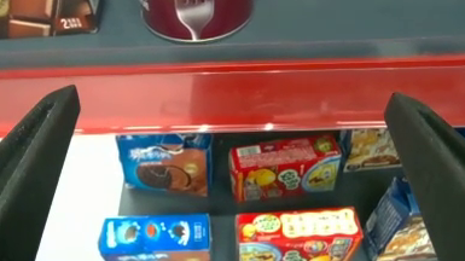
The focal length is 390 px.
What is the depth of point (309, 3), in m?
0.230
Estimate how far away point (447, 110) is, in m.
0.214
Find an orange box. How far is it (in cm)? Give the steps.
Location: (312, 237)
Edges: (238, 242), (361, 234)
Size in pixels = √((361 − 238)² + (242 − 234)²) = 123 px
Real size ≈ 14.8 cm
Depth = focal length × real size / size in pixels = 390 × 14.8 / 123 = 46.9 cm
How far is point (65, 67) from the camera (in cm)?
21.7
